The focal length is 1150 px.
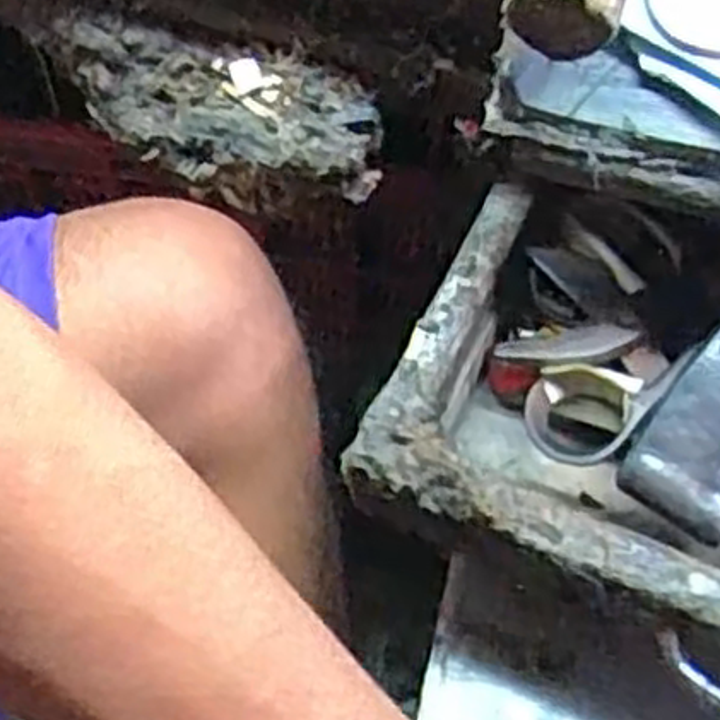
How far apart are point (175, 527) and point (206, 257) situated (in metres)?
0.214

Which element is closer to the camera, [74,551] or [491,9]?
[74,551]

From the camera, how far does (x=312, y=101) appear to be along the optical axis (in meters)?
0.482

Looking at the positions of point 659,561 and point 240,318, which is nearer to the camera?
point 659,561

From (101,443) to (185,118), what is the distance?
0.843 feet

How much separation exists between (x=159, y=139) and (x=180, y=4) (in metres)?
0.062

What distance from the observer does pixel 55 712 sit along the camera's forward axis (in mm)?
279

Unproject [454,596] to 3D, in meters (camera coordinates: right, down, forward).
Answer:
(0.037, 0.091, 0.472)

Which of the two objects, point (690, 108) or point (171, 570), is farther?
point (690, 108)

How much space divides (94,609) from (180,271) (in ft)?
0.716

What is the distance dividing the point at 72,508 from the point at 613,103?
0.241m

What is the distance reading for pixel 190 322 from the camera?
46.7cm

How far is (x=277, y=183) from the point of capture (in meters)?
0.494

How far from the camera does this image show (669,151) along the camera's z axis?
15.83 inches

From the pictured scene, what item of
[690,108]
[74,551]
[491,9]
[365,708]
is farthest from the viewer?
[491,9]

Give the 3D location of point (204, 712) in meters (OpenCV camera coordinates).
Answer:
(-0.037, 0.081, 0.282)

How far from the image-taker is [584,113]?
405mm

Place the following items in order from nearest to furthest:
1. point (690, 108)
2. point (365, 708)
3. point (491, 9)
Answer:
point (365, 708) < point (690, 108) < point (491, 9)

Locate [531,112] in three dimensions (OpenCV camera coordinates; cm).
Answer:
(6.1, -8.9, 40.7)

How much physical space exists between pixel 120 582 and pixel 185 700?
1.29 inches

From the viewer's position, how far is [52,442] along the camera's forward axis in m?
0.265

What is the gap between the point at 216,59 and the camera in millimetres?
494

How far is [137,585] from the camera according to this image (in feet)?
0.894
